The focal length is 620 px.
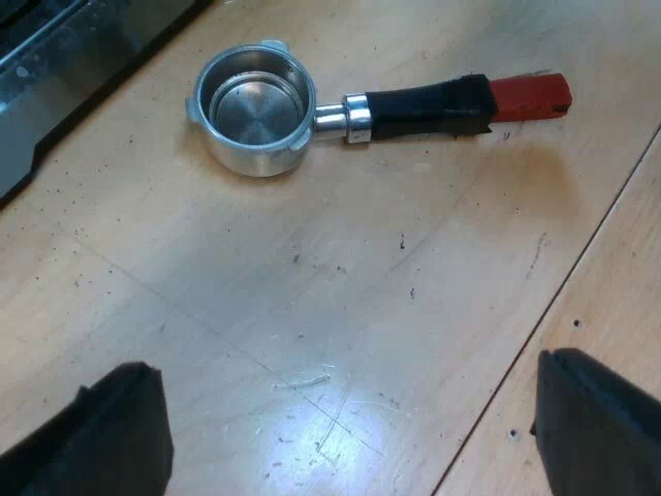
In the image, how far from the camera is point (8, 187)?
0.29 metres

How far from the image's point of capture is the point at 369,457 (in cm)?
29.1

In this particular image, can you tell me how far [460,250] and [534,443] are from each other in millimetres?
104

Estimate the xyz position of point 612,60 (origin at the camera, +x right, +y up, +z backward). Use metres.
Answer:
(0.175, 0.130, -0.405)

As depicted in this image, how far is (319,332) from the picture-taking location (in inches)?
12.19

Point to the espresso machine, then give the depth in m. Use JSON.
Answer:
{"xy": [62, 72], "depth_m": 0.289}

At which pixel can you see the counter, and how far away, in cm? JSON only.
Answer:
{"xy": [310, 310], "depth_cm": 31.3}

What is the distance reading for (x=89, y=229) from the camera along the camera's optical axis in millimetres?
311

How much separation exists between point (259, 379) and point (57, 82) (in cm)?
16.6

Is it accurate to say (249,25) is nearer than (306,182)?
No

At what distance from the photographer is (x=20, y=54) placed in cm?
27.9

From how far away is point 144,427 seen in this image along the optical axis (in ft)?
0.35

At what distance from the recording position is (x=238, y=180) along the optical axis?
0.33 metres

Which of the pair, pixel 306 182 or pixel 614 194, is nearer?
pixel 306 182

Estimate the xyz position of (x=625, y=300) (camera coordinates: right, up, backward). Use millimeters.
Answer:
(155, -20, -342)

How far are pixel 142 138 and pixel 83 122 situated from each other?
1.23 inches

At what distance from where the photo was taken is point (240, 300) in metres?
0.31

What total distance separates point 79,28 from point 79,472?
0.863 feet

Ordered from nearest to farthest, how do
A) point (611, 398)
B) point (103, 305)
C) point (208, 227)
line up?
point (611, 398) → point (103, 305) → point (208, 227)
